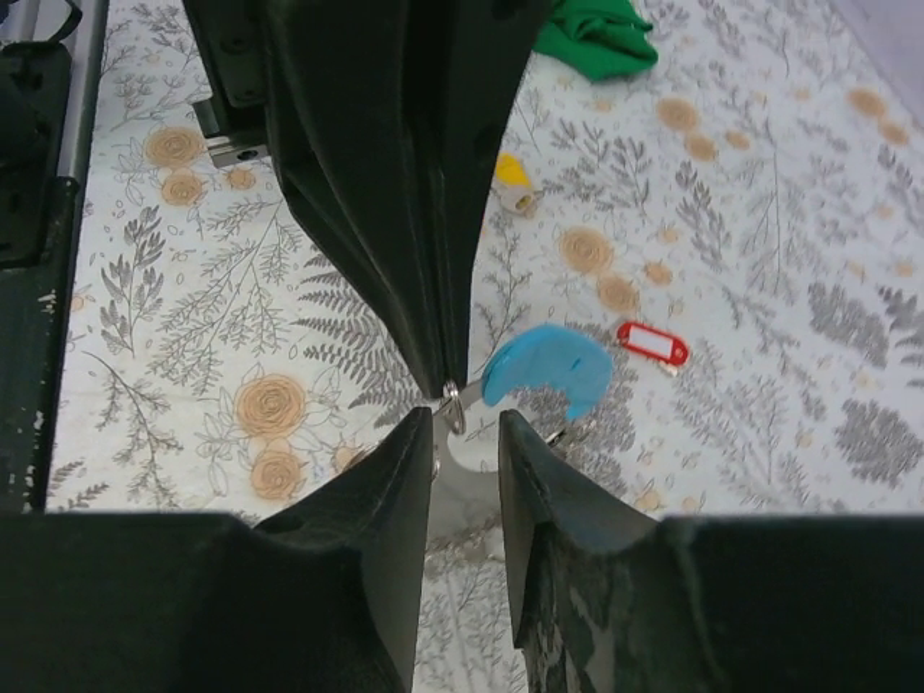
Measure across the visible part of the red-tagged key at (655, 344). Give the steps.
Actual span ≈ 5.0 cm
Edges: (617, 330), (687, 356)
Apparent span = √((687 − 617)² + (356 − 330)²) = 75 px
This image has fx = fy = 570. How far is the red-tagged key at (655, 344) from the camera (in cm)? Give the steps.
Depth = focal length × actual span / apparent span = 570 × 5.0 / 75 = 38.0 cm
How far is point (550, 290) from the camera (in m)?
0.39
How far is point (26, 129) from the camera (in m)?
0.36
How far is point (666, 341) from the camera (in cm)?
37.4
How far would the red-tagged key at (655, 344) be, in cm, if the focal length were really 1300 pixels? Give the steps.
Depth = focal length × actual span / apparent span = 1300 × 5.0 / 75 = 86.7 cm
